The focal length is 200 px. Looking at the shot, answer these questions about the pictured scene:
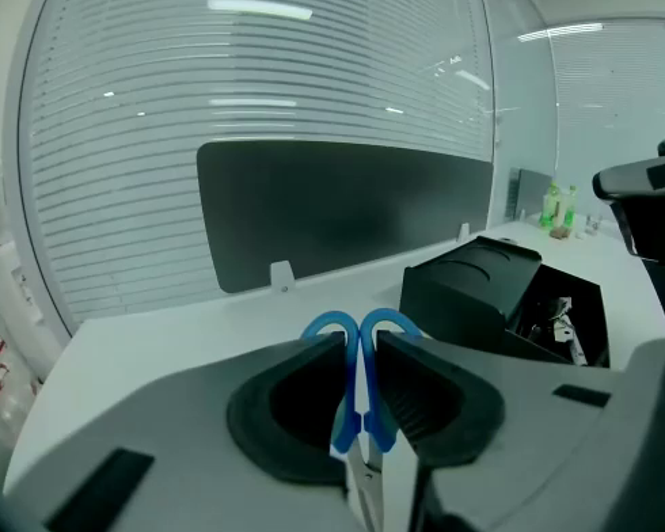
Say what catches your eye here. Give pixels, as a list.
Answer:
- scissors [363, 421]

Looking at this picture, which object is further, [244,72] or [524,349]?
[244,72]

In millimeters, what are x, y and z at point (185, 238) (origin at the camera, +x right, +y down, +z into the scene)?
(-239, -37, 297)

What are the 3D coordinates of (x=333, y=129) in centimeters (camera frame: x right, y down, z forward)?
(-0.3, -24.7, 32.2)

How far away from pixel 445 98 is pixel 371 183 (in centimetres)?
36.8

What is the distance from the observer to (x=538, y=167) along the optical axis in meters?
0.770

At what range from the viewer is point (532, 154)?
2.264 feet

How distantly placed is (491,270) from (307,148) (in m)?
0.344

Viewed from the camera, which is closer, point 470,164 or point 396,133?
point 396,133

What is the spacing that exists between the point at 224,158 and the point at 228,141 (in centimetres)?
2.4

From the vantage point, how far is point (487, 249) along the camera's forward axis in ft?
1.061

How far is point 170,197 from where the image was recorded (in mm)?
266

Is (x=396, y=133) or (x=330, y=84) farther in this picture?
(x=396, y=133)

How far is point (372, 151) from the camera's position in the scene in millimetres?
332

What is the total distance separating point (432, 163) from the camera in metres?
0.398

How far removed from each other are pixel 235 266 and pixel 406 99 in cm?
49.3

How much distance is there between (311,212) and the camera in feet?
1.102

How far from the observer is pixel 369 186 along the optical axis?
1.180 ft
